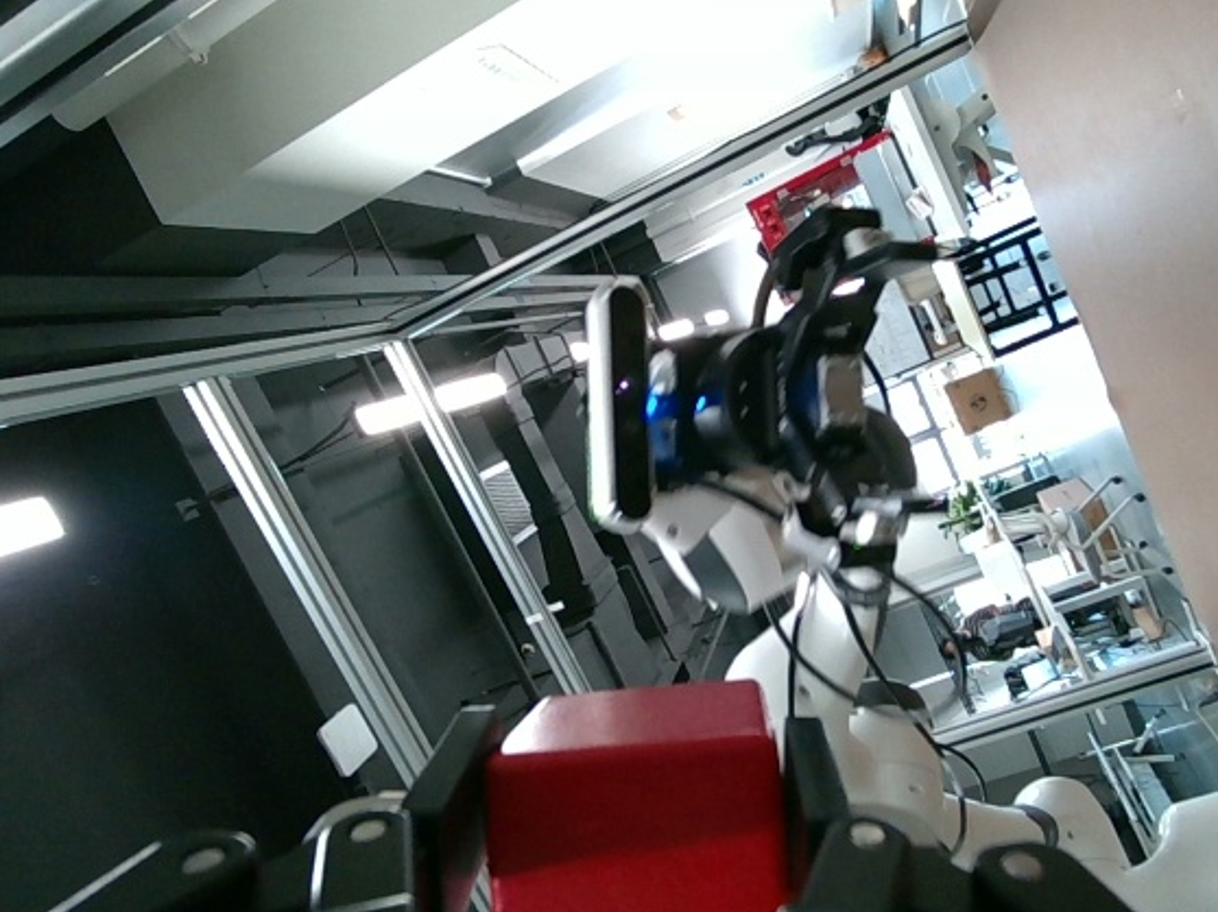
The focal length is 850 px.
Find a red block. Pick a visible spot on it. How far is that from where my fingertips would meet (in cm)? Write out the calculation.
Where the fingertips would meet: at (648, 758), depth ≈ 16.4 cm
Red block: at (638, 828), depth ≈ 13.8 cm
Forward = object depth − fingertip depth = 13.8 − 16.4 = -2.6 cm
Right of the fingertips ≈ 0.0 cm
Down from the fingertips ≈ 0.2 cm
Straight-line distance = √(forward² + right² + down²) = √((-2.6)² + 0.0² + 0.2²) = 2.6 cm
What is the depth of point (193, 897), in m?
0.10
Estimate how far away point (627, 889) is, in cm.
13.8
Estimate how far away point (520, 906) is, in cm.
13.9
